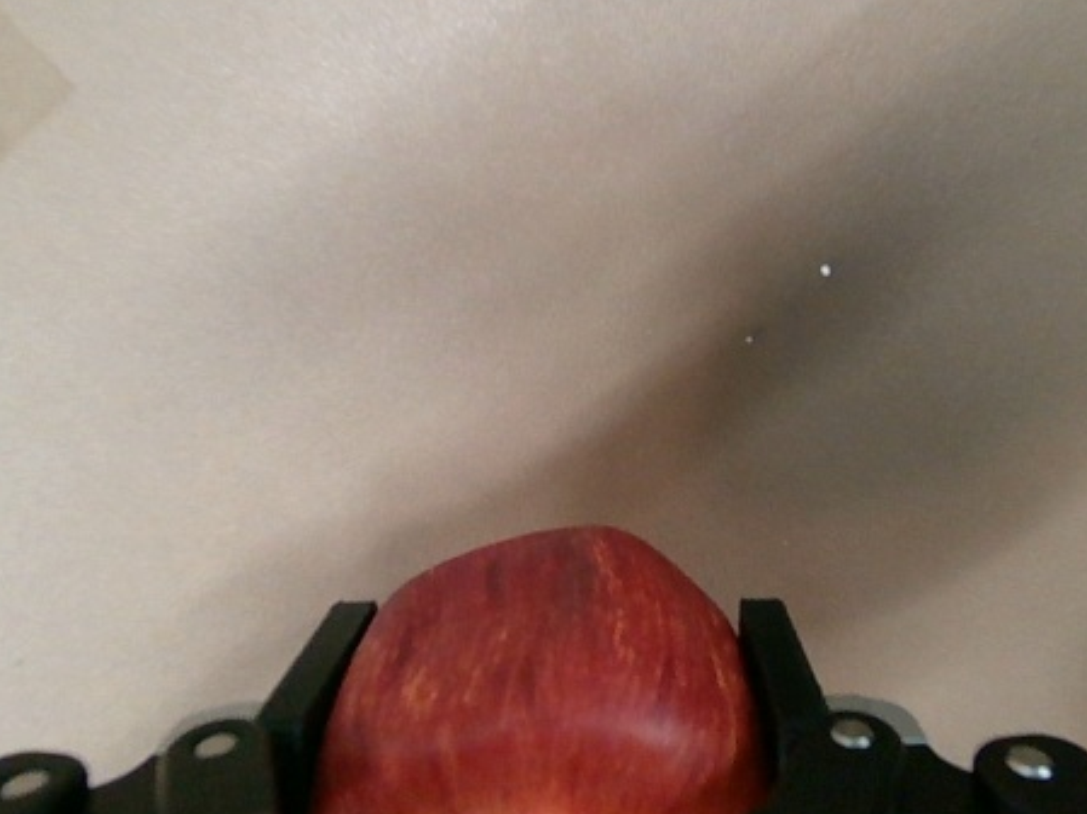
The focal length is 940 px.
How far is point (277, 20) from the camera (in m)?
0.168
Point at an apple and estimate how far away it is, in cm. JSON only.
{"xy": [545, 703], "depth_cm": 11.1}
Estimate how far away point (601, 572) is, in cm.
13.3
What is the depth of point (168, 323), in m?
0.177
